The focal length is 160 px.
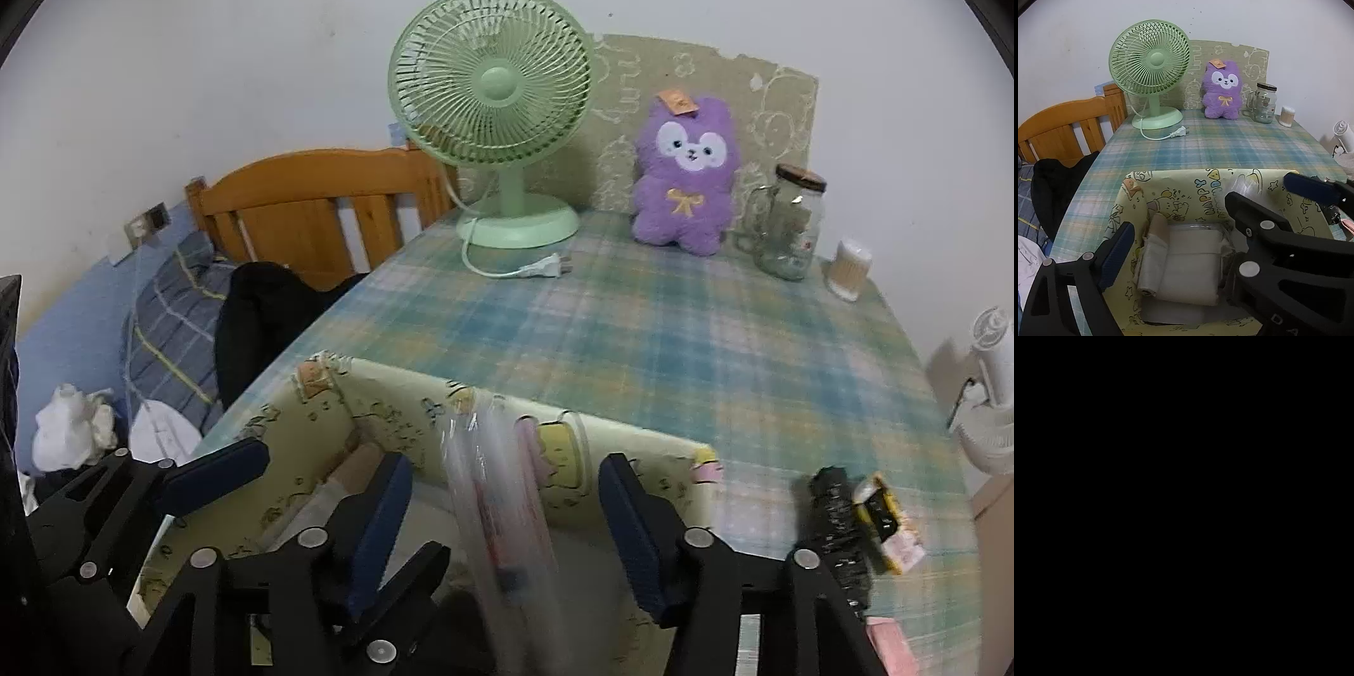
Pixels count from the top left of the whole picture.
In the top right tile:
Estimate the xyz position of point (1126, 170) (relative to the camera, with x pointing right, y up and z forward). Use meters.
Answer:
(-0.124, -0.003, 0.319)

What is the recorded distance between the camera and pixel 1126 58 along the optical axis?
0.956 ft

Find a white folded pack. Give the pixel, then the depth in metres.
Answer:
[1190, 261], 0.144 metres

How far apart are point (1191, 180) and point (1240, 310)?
0.16 metres

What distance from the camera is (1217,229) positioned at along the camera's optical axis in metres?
0.18

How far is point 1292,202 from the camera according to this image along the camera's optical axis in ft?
0.50

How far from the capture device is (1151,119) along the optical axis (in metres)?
0.48

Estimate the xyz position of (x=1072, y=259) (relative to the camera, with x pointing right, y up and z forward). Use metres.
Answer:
(-0.172, -0.131, 0.161)

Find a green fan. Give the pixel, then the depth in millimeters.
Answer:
(1150, 64), 312 millimeters

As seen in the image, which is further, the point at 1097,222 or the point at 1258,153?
the point at 1258,153

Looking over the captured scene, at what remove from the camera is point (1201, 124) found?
1.580 feet

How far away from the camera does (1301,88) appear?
0.51 m

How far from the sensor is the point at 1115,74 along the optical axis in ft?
1.01

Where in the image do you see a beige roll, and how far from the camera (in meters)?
[1157, 227], 0.164 meters

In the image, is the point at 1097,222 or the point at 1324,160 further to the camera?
the point at 1324,160

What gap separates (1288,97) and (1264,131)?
296 mm

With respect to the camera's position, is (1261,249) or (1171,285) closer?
(1261,249)

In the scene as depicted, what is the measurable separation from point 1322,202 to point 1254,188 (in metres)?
0.08

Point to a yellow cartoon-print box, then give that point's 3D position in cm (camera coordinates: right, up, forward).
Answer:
(1208, 191), at (2.4, -2.5, 16.5)

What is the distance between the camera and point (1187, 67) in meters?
0.39

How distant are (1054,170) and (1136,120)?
46.3 cm
